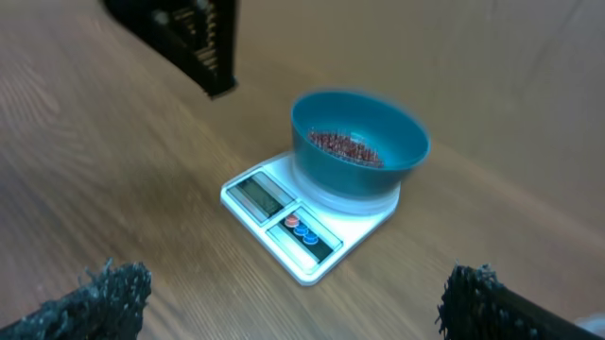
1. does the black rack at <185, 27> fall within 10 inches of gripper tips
Yep.
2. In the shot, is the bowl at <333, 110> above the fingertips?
Yep.
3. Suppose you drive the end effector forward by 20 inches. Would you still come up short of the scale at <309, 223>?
Nope.
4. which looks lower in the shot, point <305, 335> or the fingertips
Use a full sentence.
In the shot, point <305, 335> appears lower than the fingertips.
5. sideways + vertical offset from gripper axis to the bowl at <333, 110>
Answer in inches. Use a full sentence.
Move the gripper 1.7 inches to the right and 1.3 inches down.
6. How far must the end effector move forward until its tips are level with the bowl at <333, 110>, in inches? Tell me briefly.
It's 14.0 inches.
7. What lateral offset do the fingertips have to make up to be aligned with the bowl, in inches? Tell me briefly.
Maybe 1.7 inches to the right.
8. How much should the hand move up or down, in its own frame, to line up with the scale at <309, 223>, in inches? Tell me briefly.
Shift 4.9 inches down.
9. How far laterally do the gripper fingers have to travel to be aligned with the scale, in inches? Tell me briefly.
0.4 inches to the right, roughly.
